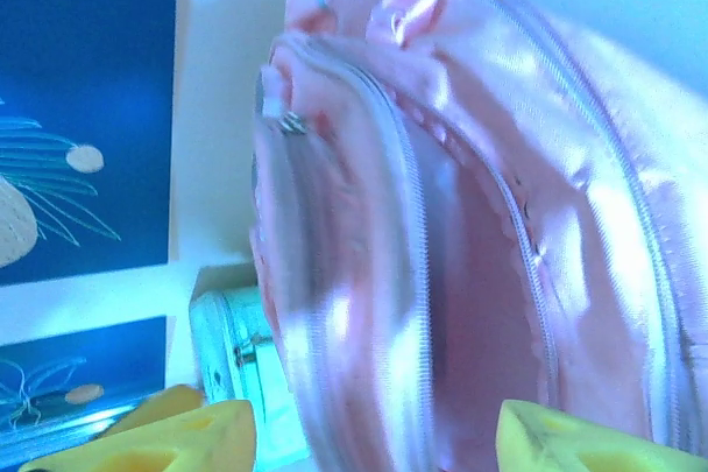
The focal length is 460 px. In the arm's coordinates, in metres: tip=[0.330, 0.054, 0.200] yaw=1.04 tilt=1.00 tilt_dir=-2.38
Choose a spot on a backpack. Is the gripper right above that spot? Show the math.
Backpack: pixel (490, 152)
Going straight down, the gripper lands at: (642, 323)
Error right in the image ≈ -0.062 m
Error up in the image ≈ 0.054 m
Image right, in the arm's axes = (cos(yaw), sin(yaw)) = (cos(1.04), sin(1.04)) = (0.506, 0.862)
Image up, in the arm's axes = (-sin(yaw), cos(yaw)) = (-0.862, 0.506)
Move = error right × image right + error up × image up = -0.062 × (0.506, 0.862) + 0.054 × (-0.862, 0.506) = (-0.078, -0.026) m
Goal = tip + move = (0.330, 0.054) + (-0.078, -0.026) = (0.252, 0.028) m
Distance to move = √((-0.078)² + (-0.026)²) = 0.082 m
Lined up (within 0.02 m)? 0.082 ≥ 0.02, so no
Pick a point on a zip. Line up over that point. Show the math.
Zip: pixel (679, 431)
Going straight down, the gripper lands at: (642, 323)
Error right in the image ≈ 0.013 m
Error up in the image ≈ -0.036 m
Image right, in the arm's axes = (cos(yaw), sin(yaw)) = (cos(1.04), sin(1.04)) = (0.506, 0.862)
Image up, in the arm's axes = (-sin(yaw), cos(yaw)) = (-0.862, 0.506)
Move = error right × image right + error up × image up = 0.013 × (0.506, 0.862) + (-0.036) × (-0.862, 0.506) = (0.038, -0.007) m
Goal = tip + move = (0.330, 0.054) + (0.038, -0.007) = (0.368, 0.047) m
Distance to move = √(0.038² + (-0.007)²) = 0.039 m
Lined up to begin with (within 0.02 m)? 0.039 ≥ 0.02, so no
